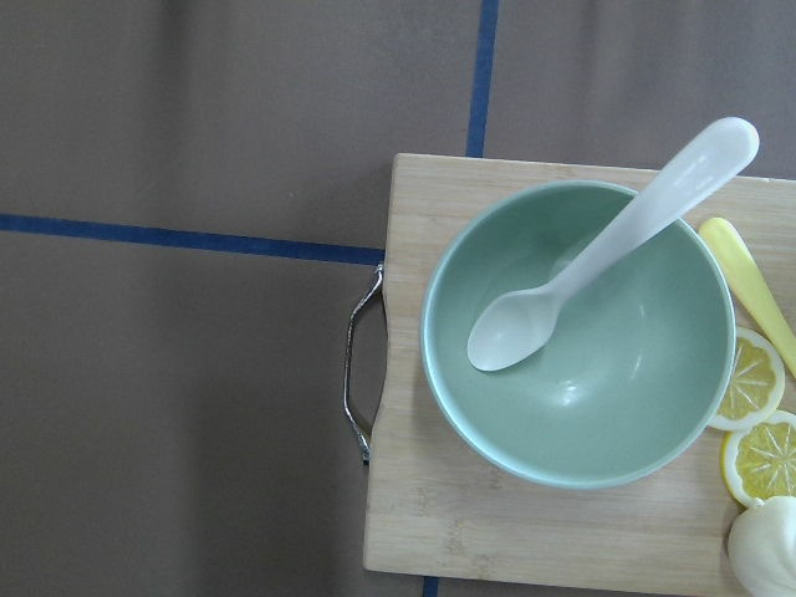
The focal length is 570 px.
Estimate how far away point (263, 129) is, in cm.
34.1
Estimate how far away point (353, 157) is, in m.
0.34
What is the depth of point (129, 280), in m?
0.34
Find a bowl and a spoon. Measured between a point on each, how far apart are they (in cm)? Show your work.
Bowl: at (577, 330), depth ~ 30.2 cm
Spoon: at (596, 261), depth ~ 25.9 cm
Difference in the image plane ~ 3.4 cm
Depth difference = 30.2 - 25.9 = 4.3 cm
Distance = sqrt(difference in the image plane**2 + depth difference**2) = sqrt(3.4**2 + 4.3**2) = 5.5 cm
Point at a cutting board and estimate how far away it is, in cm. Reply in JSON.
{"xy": [498, 536], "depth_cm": 32.5}
